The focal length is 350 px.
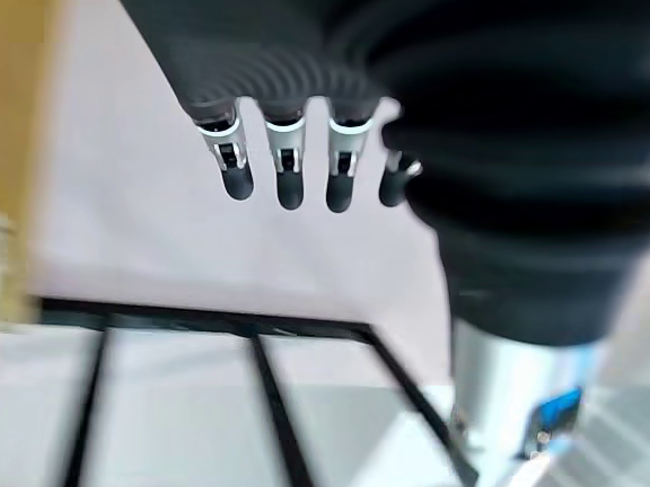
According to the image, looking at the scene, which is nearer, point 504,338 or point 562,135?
point 562,135

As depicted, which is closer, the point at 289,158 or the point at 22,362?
the point at 289,158

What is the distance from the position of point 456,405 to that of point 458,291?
0.044 meters

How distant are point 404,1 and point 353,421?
1.321 ft

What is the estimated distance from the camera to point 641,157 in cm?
4.4

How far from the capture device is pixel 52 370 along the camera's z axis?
0.322 metres

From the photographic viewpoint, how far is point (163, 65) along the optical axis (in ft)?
0.289

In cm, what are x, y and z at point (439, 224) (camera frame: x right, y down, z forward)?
(2.1, -0.3, 6.3)

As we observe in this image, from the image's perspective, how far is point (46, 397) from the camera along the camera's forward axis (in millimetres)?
297

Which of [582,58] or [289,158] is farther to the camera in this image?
[289,158]

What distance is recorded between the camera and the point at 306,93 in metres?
0.078

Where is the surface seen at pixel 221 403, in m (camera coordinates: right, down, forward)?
(-0.103, 0.161, 0.352)

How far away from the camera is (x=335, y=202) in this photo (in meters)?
0.195

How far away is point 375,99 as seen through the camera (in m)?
0.075

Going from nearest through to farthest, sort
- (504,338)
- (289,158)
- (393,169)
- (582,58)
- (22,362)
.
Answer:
(582,58)
(504,338)
(393,169)
(289,158)
(22,362)

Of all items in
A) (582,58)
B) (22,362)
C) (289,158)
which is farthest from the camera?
(22,362)

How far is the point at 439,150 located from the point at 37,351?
1.358 ft

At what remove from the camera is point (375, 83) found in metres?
0.063

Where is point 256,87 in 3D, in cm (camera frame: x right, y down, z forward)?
(-1.6, -3.6, 8.5)

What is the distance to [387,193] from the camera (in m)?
0.154

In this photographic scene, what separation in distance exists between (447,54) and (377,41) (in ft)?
0.036

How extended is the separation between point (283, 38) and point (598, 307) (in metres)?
0.072

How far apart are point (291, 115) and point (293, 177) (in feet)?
0.221
